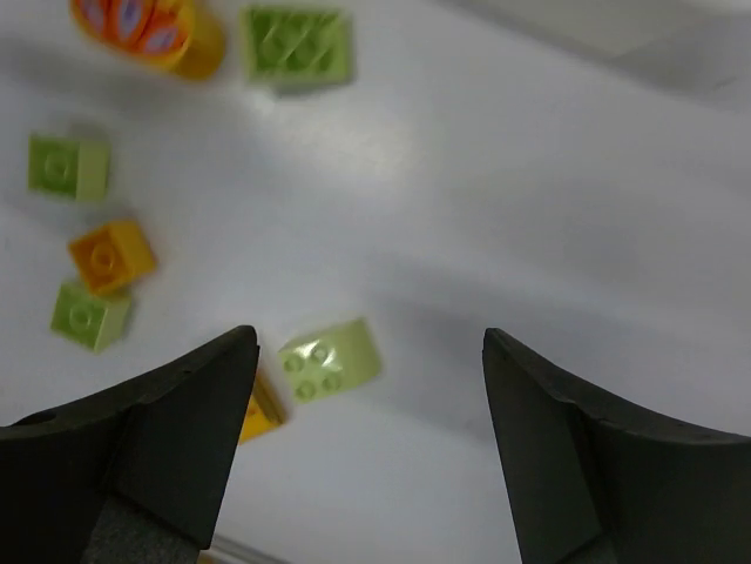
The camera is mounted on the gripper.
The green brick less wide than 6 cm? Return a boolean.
true
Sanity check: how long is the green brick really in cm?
Around 5.2 cm, longest side.
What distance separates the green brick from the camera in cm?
It's about 25.2 cm away.
